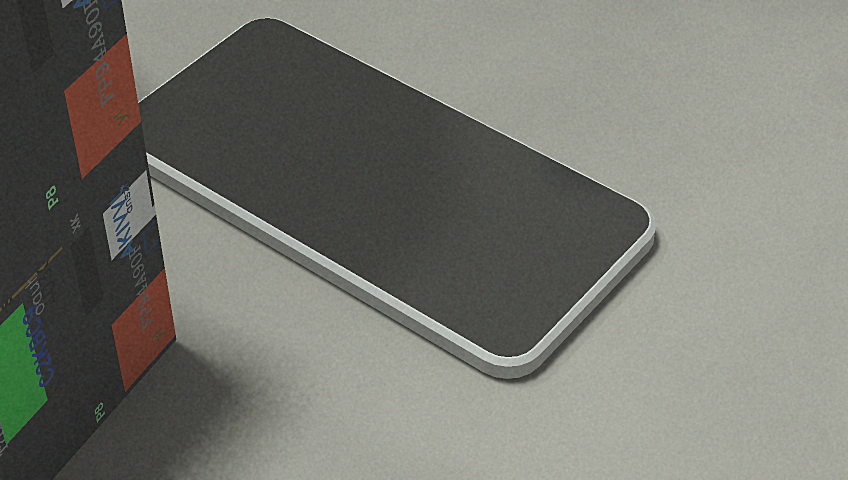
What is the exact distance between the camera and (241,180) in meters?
0.489

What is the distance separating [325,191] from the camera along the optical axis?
0.486 m

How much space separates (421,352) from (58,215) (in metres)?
0.115

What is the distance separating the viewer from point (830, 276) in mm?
473

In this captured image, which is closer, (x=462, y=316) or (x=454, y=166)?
(x=462, y=316)

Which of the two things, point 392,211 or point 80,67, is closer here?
point 80,67

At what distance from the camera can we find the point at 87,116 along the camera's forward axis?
0.378 m

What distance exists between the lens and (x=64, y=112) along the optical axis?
0.369m

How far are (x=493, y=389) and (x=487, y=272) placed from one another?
0.036m

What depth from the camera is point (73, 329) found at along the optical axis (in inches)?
15.99

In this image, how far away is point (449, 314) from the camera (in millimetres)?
452

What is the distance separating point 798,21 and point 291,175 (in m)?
0.182

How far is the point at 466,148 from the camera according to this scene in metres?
0.498

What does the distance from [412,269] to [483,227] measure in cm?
2.6

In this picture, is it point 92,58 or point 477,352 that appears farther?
point 477,352

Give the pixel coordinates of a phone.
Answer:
[393,194]

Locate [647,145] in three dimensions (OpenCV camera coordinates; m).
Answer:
(0.068, -0.029, 0.511)

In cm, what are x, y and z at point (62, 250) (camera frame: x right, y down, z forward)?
(-8.4, 0.2, 38.9)
